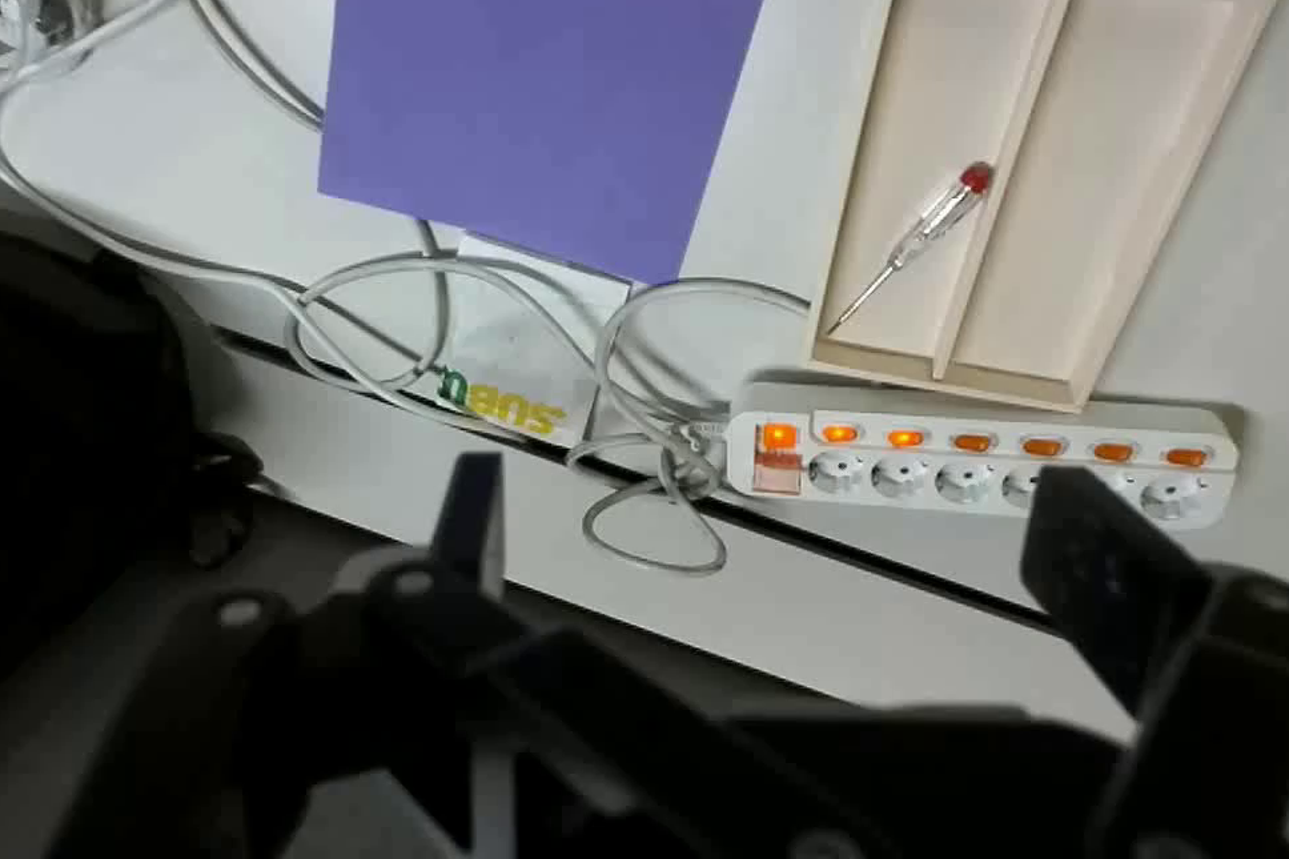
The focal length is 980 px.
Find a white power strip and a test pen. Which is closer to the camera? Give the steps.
White power strip: pixel (828, 444), depth ≈ 66.2 cm
Test pen: pixel (964, 191), depth ≈ 57.3 cm
Comparison: 57.3 < 66.2
Closer: test pen
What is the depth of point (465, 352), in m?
0.743
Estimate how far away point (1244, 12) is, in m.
0.498
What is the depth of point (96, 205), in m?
0.756
